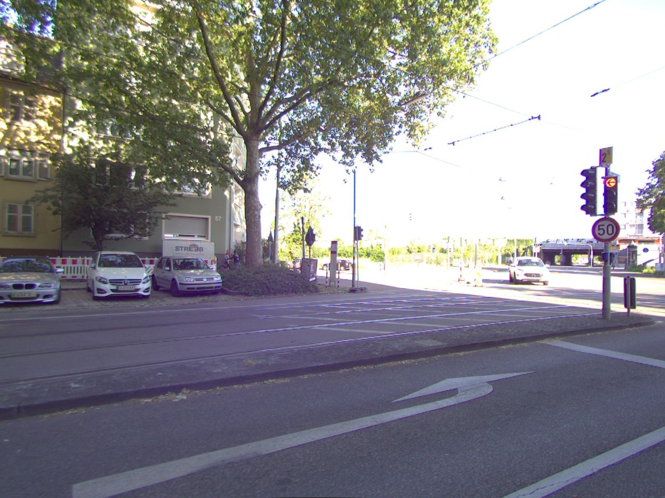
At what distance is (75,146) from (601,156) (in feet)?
82.6

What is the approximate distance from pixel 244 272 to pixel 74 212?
9.51 meters

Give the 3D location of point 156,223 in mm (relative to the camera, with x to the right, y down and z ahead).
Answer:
(-11222, -1599, 25720)

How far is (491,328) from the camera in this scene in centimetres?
756

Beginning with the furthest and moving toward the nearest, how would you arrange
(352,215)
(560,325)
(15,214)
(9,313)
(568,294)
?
(15,214), (352,215), (568,294), (9,313), (560,325)

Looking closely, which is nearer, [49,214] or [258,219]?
[258,219]

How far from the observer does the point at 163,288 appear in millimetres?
15652

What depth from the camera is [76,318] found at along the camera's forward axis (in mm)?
8280

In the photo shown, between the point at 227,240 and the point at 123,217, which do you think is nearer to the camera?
the point at 123,217

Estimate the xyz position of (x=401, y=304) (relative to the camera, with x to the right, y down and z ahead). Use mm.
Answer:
(1994, 1552, 11899)

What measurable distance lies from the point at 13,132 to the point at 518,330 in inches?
1035

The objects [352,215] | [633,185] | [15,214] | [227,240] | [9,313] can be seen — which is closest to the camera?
[9,313]

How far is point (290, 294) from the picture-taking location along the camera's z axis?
14706 mm

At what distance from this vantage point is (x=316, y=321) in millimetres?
8720

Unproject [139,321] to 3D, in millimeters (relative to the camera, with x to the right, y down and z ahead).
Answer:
(-3890, 1403, 8075)

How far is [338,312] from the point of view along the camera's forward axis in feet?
32.3

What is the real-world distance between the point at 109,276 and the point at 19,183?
14024 millimetres

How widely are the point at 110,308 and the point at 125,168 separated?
44.2ft

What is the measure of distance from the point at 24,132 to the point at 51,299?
1524cm

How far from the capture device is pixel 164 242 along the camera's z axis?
82.3ft

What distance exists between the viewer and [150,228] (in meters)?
25.4

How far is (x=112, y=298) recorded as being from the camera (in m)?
12.9
